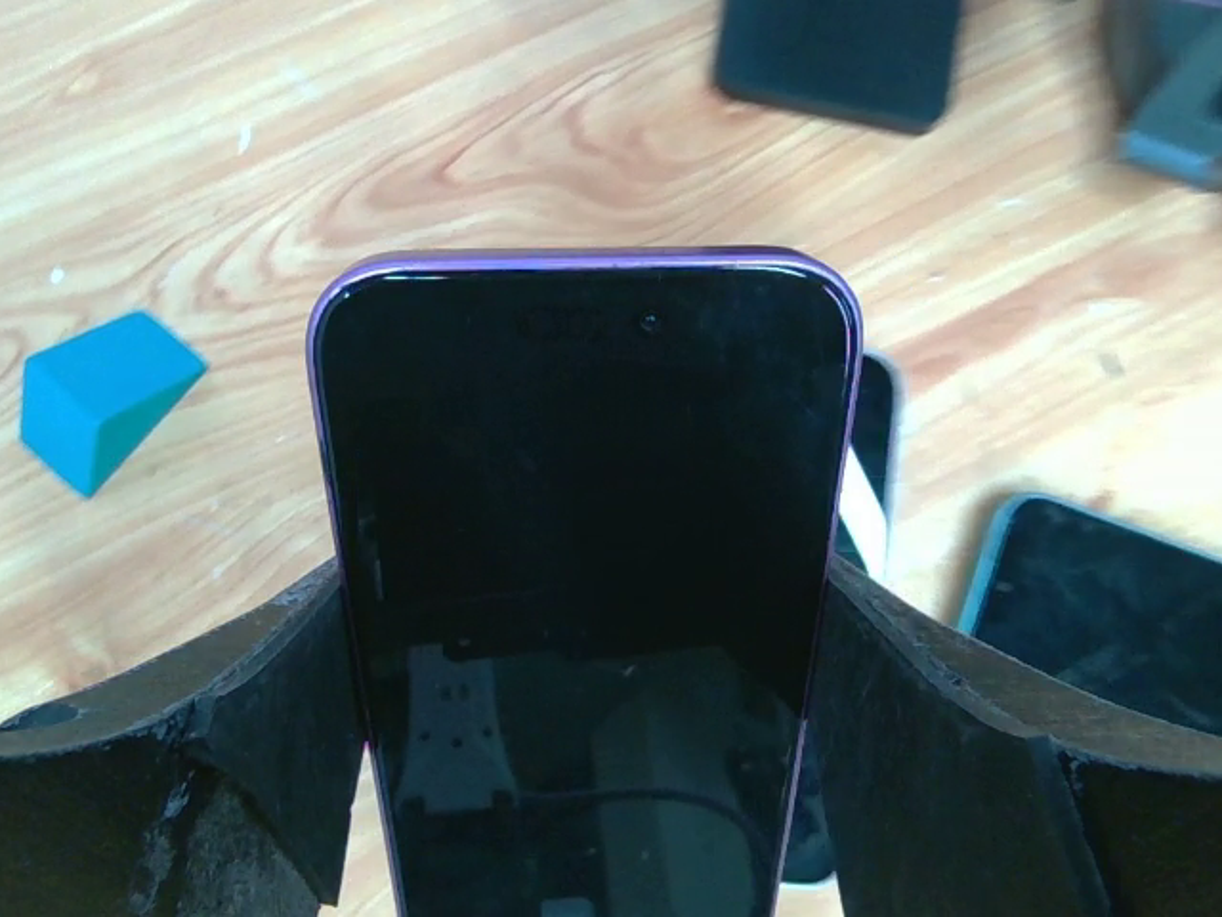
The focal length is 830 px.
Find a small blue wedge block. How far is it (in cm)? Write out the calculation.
Position in the image: (104, 392)
Opposite edges: (35, 453), (157, 321)
Apparent size = √((157 - 35)² + (453 - 321)²) = 180 px
Physical size ≈ 4.7 cm
Depth = focal length × physical size / apparent size = 830 × 4.7 / 180 = 21.7 cm
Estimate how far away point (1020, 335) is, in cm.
24.0
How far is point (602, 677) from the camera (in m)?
0.125
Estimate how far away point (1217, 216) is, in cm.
24.5
